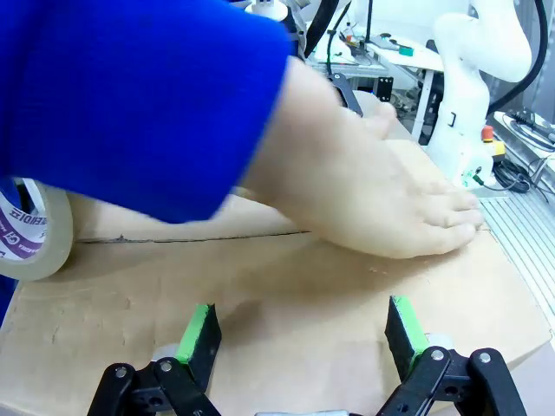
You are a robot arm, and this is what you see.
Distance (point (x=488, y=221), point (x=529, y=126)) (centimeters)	54.6
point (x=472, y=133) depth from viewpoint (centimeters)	59.0
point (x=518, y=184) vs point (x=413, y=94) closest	point (x=518, y=184)
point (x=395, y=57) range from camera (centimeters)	153.2
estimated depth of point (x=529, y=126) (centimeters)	78.1
